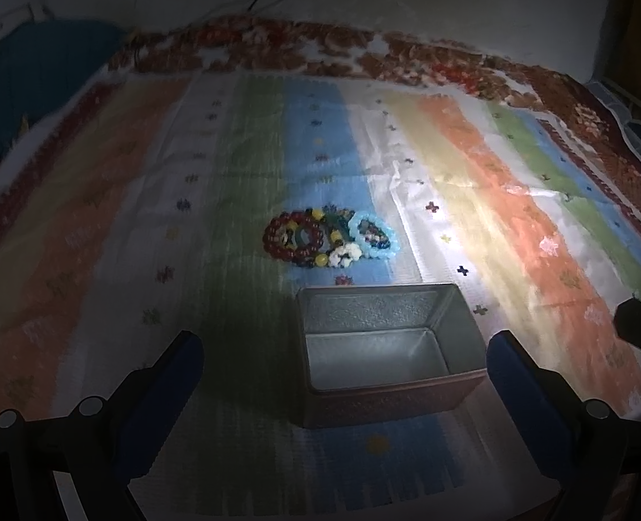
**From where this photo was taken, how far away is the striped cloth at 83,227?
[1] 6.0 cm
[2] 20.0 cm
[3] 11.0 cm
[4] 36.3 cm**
4

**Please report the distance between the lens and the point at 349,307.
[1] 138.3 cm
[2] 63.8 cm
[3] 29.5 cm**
3

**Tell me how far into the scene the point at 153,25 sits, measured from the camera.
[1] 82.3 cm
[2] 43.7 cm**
1

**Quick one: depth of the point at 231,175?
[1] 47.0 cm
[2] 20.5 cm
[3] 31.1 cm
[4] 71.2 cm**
1

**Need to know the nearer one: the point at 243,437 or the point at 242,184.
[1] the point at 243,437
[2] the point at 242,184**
1

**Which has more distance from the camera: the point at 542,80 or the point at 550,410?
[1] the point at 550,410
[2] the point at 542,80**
2

